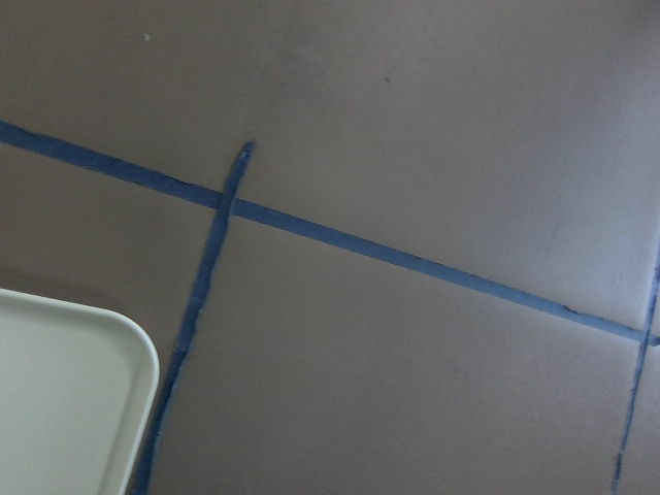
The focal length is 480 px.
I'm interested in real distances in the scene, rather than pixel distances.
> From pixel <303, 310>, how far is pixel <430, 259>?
Estimated: 10.0 cm.
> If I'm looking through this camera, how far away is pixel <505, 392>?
That's 36.6 cm.
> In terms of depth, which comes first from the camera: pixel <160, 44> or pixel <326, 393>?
Pretty sure it's pixel <160, 44>.
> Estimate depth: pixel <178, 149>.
I'd estimate 26.2 cm.
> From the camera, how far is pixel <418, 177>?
Roughly 32.9 cm.
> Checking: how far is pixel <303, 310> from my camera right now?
About 29.4 cm.
